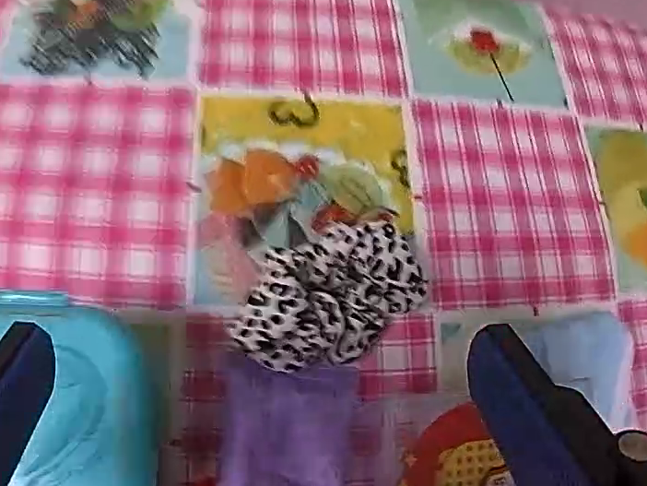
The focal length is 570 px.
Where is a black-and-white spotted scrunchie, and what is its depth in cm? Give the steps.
Location: (326, 292)
Opposite edges: (231, 343), (416, 259)
Span in pixels = sqrt((416 - 231)^2 + (343 - 259)^2) = 203 px
Real span: about 8.7 cm
Distance from the camera = focal length * real span / span in pixels = 570 * 8.7 / 203 = 24.4 cm
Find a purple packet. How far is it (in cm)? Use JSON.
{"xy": [285, 462], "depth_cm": 21.5}
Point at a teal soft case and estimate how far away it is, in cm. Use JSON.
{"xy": [65, 425], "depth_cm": 15.7}
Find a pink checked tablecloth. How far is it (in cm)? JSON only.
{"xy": [74, 178], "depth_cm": 28.4}
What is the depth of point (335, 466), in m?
0.221
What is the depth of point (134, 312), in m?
0.260
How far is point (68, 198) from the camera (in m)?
0.278
